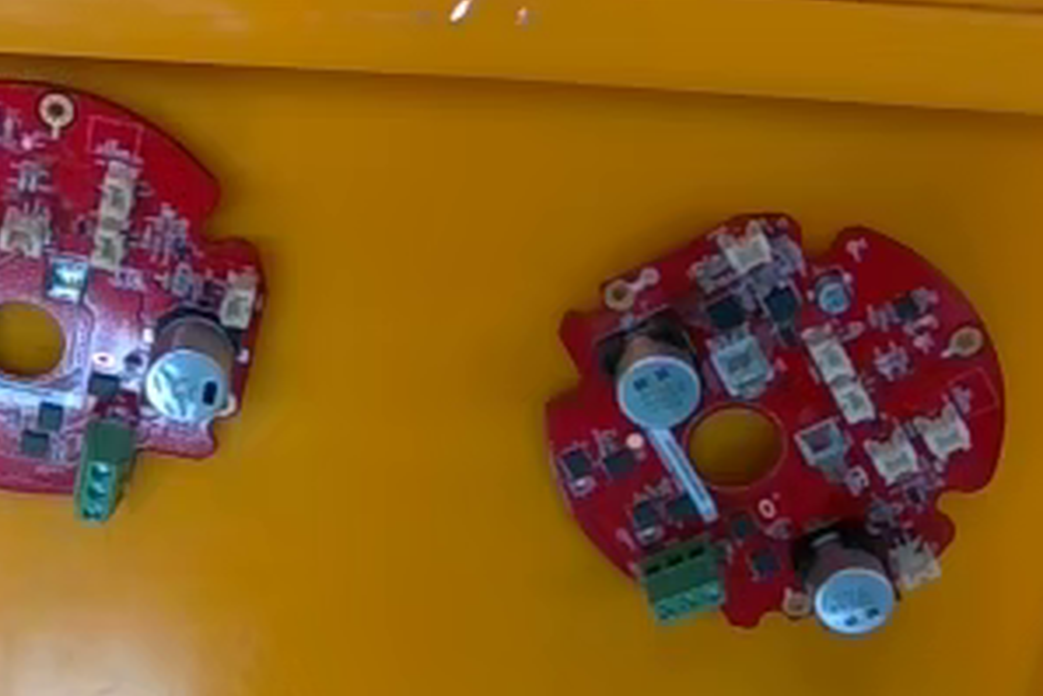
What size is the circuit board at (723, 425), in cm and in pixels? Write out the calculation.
Real size ≈ 9.1 cm
Endpoints: (555, 461), (1000, 366)
Apparent size = √((1000 − 555)² + (461 − 366)²) = 455 px
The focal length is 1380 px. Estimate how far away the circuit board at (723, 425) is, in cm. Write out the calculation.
Distance = focal length × real size ÷ apparent size = 1380 × 9.1 ÷ 455 = 27.6 cm
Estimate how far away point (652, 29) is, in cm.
20.4
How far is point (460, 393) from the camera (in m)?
0.290
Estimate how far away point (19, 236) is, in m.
0.266
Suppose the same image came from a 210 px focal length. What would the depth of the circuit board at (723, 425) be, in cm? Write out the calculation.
Distance = focal length × real size ÷ apparent size = 210 × 9.1 ÷ 455 = 4.2 cm
